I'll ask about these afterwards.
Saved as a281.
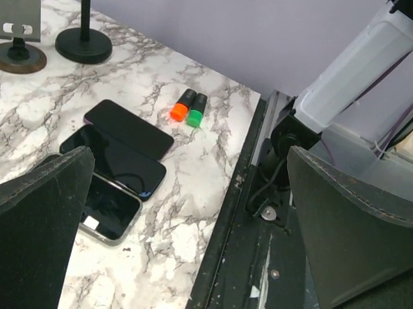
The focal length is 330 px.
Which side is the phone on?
Left.

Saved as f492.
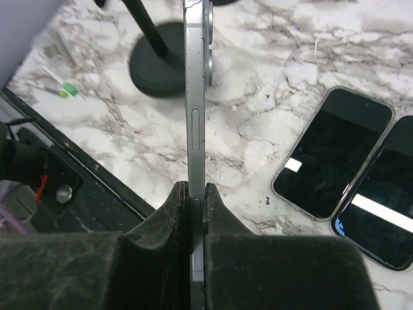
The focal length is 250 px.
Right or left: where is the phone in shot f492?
Right.

